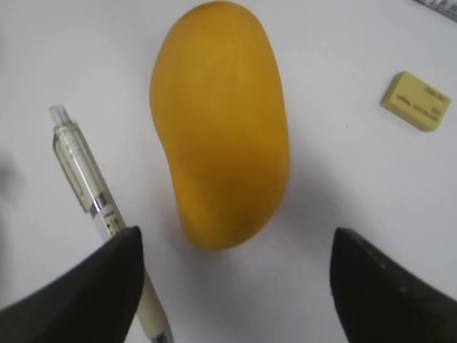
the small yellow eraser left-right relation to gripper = Right.
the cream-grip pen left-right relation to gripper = Left.
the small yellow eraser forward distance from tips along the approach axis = 3.9 inches.
